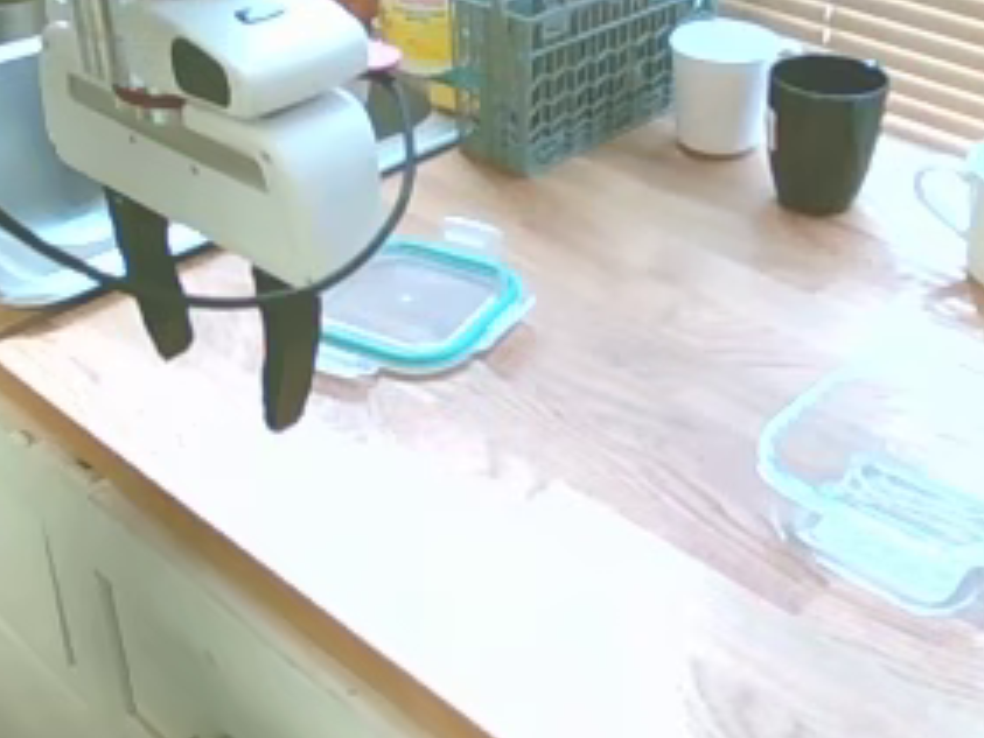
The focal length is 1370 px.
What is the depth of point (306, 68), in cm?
52.3
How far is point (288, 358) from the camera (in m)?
0.62
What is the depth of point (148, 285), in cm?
66.9
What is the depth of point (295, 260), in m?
0.56
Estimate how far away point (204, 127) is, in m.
0.57
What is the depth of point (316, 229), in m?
0.54
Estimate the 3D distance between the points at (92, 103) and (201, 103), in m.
0.11
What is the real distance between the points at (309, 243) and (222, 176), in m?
0.06
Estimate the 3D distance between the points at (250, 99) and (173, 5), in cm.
5.2
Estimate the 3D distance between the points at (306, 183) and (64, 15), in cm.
17.1
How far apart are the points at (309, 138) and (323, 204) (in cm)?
2.7
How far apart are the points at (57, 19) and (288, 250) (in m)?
0.17
